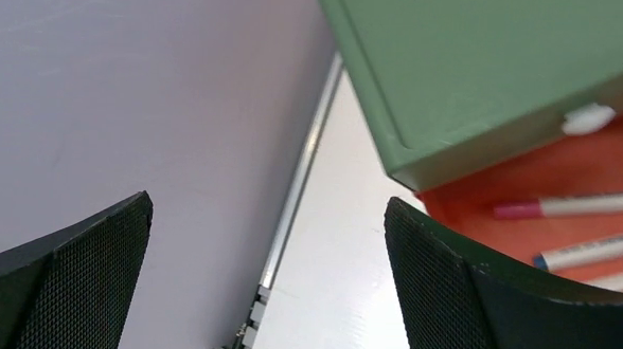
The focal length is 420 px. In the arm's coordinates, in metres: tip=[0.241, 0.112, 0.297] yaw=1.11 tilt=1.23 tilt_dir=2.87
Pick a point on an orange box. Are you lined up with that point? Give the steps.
Orange box: at (576, 165)
Where the gripper would land if it went straight down: (338, 224)
Gap right in the image ≈ 0.123 m
Gap up in the image ≈ 0.050 m
Image right, in the arm's axes = (cos(yaw), sin(yaw)) = (cos(1.11), sin(1.11)) = (0.445, 0.896)
Image up, in the arm's axes = (-sin(yaw), cos(yaw)) = (-0.896, 0.445)
Move = gap right · image right + gap up · image up = 0.123 · (0.445, 0.896) + 0.050 · (-0.896, 0.445) = (0.010, 0.132) m
New position = tip + move = (0.241, 0.112) + (0.010, 0.132) = (0.251, 0.244) m
Length of the move = √(0.010² + 0.132²) = 0.132 m
Lined up (within 0.02 m)? 0.132 ≥ 0.02, so no
